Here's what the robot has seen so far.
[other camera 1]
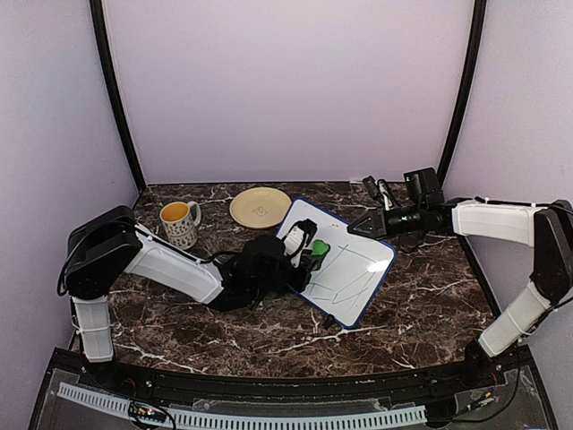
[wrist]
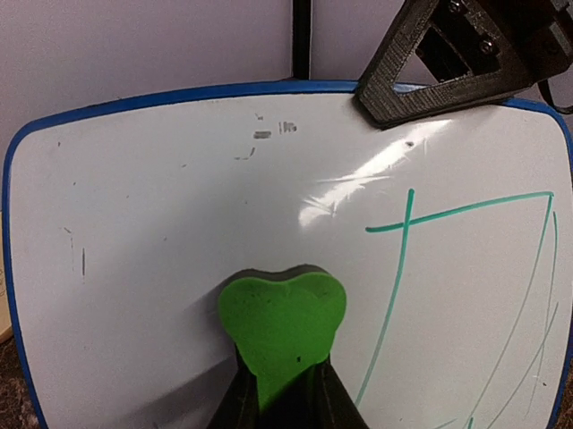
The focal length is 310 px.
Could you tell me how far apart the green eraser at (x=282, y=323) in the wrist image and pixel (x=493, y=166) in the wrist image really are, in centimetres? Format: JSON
{"estimate_cm": 11.0}
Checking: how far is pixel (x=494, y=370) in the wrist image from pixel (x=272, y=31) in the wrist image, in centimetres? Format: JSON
{"estimate_cm": 69.6}
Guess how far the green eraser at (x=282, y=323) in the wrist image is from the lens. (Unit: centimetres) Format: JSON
{"estimate_cm": 8.7}
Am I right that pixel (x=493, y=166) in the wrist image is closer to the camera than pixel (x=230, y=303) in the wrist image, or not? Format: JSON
{"estimate": false}
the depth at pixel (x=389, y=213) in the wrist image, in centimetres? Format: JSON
{"estimate_cm": 10.9}
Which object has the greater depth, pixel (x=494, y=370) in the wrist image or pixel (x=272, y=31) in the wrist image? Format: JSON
{"estimate": "pixel (x=272, y=31) in the wrist image"}
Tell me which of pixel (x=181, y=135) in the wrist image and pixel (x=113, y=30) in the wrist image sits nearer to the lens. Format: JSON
{"estimate": "pixel (x=181, y=135) in the wrist image"}
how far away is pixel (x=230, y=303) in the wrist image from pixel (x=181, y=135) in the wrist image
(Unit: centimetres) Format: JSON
{"estimate_cm": 6.5}
